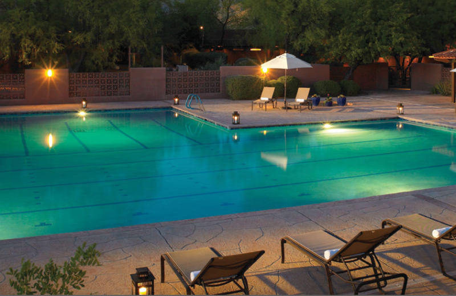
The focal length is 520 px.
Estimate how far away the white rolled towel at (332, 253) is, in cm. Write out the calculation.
Opposite edges: (326, 259), (339, 248)
Actual size ≈ 15.7 cm
Size in pixels = sqrt((339 - 326)^2 + (259 - 248)^2) = 17 px
Depth = focal length * actual size / size in pixels = 520 * 15.7 / 17 = 480.2 cm
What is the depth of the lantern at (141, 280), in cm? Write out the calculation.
Opposite edges: (142, 267), (142, 294)
Actual size ≈ 22.9 cm
Size in pixels = 294 - 267 = 27 px
Depth = focal length * actual size / size in pixels = 520 * 22.9 / 27 = 441.0 cm
